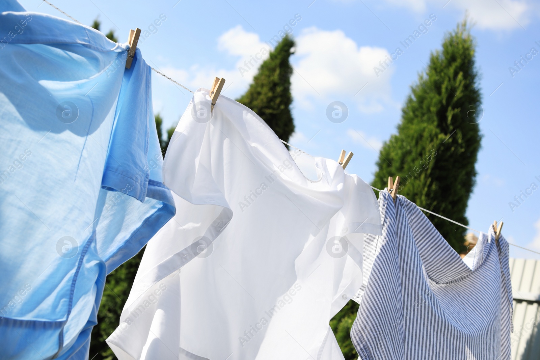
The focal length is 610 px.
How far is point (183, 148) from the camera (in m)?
1.03
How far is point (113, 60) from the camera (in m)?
1.01
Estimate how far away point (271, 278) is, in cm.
110.9
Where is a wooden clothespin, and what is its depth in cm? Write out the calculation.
Location: (132, 46)
Opposite edges: (127, 68), (137, 27)
Size in pixels = sqrt((137 - 127)**2 + (68 - 27)**2) = 42 px
Physical size ~ 7.0 cm
Distance = focal length * physical size / size in pixels = 610 * 7.0 / 42 = 101.7 cm
